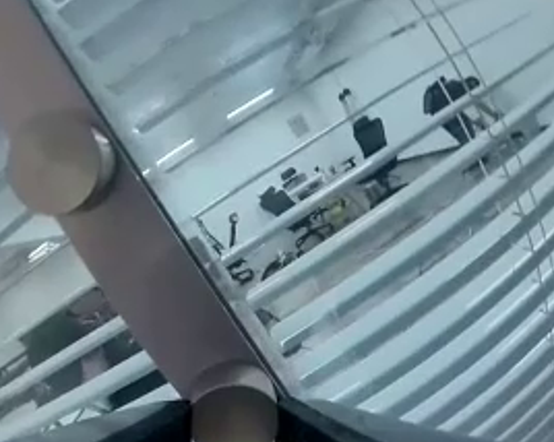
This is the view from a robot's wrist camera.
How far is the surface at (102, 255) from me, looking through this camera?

Roughly 95 millimeters.

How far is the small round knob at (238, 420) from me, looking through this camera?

Roughly 86 millimeters.

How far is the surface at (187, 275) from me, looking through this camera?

Roughly 100 millimeters.

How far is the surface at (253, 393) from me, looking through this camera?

Roughly 87 millimeters.

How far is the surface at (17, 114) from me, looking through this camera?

Roughly 85 millimeters.

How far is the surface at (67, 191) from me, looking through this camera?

Roughly 79 millimeters.

